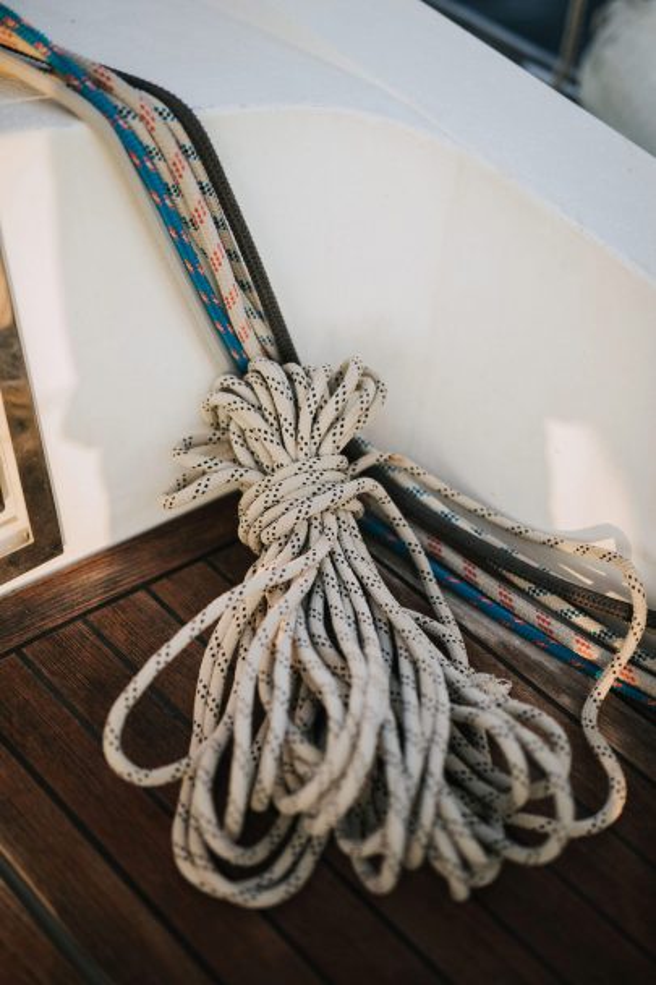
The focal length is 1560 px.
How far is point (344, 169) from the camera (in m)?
1.199
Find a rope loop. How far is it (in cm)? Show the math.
Position in the image: (334, 674)
Endpoints: (237, 378), (397, 878)
Size in the image = sqrt((397 - 237)^2 + (878 - 378)^2) = 525 px
True size ≈ 35.4 cm
Distance = focal length * true size / size in the image = 1560 * 35.4 / 525 = 105.2 cm
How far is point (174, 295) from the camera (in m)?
1.177
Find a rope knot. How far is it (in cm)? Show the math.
Position in the image: (281, 446)
Endpoints: (167, 506), (370, 371)
Size in the image = sqrt((370 - 167)^2 + (506 - 371)^2) = 244 px
True size ≈ 18.3 cm
Distance = focal length * true size / size in the image = 1560 * 18.3 / 244 = 117.0 cm
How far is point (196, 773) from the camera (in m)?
1.019
